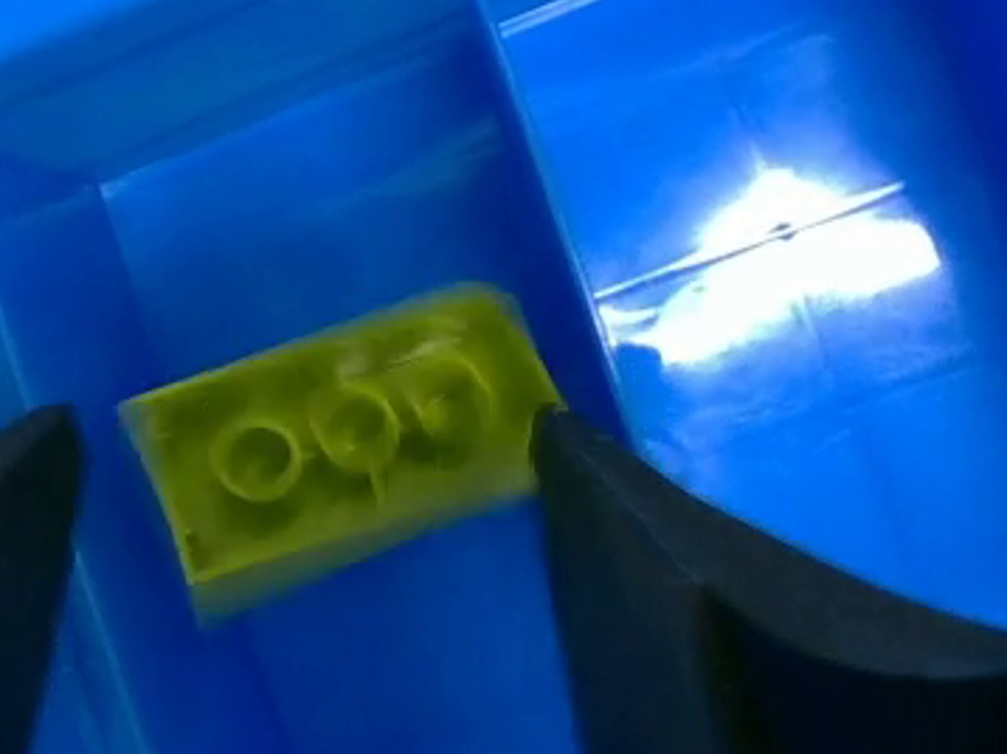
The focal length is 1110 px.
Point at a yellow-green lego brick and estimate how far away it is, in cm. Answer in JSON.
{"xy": [296, 459], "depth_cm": 15.4}
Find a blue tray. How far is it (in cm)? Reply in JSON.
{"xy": [777, 26], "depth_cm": 19.9}
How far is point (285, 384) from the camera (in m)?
0.157
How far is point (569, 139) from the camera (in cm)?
20.4
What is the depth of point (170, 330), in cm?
21.7
